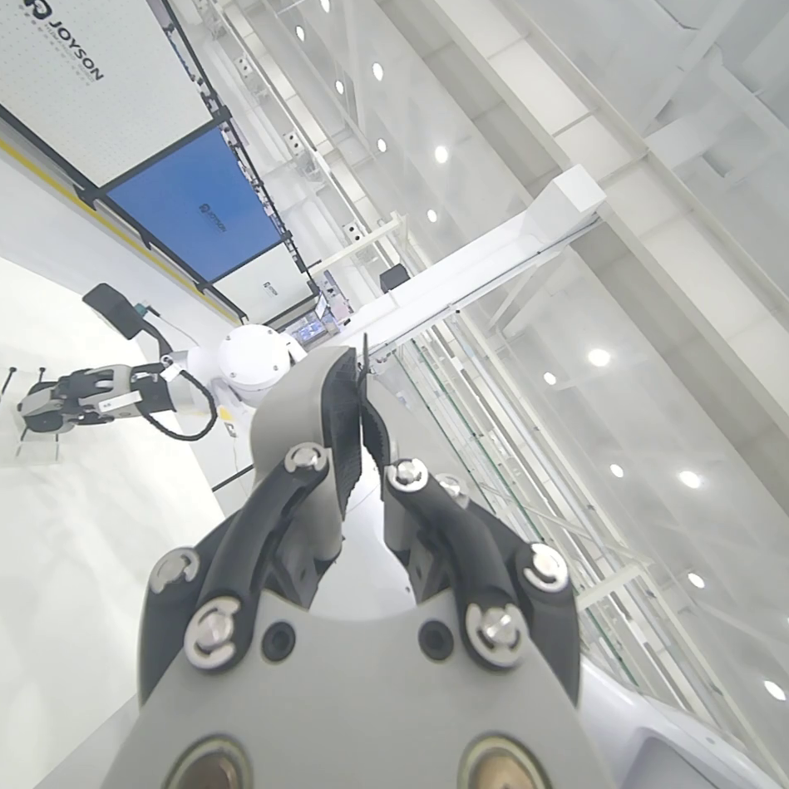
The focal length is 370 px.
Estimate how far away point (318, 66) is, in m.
5.300
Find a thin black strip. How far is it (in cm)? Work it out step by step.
Pixel: (222, 113)
Endpoints: (106, 193), (228, 111)
Span in pixels = √((228 − 106)² + (193 − 111)²) = 147 px
True span ≈ 77.3 cm
Distance from the camera = focal length × true span ÷ span in pixels = 370 × 77.3 ÷ 147 = 194.6 cm
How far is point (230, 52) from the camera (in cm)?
500.3
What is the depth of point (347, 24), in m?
4.577
